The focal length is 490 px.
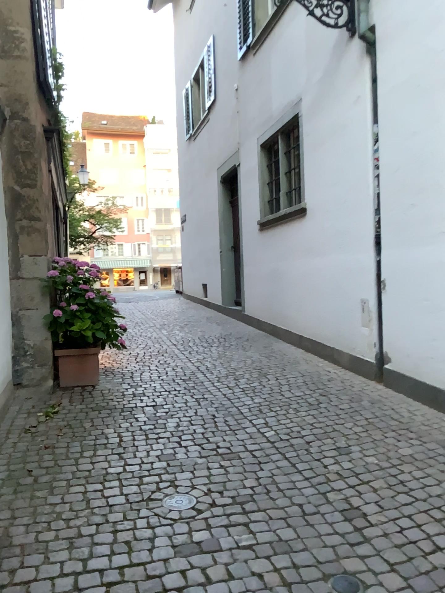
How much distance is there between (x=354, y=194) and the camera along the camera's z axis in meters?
4.83

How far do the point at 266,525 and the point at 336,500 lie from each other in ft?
1.52

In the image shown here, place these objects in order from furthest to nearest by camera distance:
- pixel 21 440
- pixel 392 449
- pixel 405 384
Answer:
1. pixel 405 384
2. pixel 21 440
3. pixel 392 449

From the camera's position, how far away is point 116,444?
3449mm

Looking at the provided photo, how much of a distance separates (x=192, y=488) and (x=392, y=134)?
3.27 metres

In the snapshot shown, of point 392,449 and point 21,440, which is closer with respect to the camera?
point 392,449

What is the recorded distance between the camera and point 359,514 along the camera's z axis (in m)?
2.53

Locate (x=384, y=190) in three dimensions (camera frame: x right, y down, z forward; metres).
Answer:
(1.45, -0.89, 4.36)

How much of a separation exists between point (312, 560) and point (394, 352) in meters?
2.67

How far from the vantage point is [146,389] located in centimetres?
482

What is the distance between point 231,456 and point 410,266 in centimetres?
227

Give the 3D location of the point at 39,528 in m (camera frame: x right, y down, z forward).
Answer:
(-0.89, 1.17, 2.41)

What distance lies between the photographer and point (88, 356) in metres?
4.81

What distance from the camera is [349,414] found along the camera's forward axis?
3924mm

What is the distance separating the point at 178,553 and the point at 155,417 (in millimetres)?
1868

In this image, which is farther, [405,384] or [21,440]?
[405,384]

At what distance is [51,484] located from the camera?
9.41ft

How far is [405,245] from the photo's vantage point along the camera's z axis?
4273 mm

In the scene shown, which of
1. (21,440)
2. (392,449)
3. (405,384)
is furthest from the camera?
(405,384)

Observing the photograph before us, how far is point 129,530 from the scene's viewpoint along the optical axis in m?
2.39

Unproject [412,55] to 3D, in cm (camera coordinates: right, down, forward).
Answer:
(154, -189, 396)

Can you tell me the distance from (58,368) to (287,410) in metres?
2.30
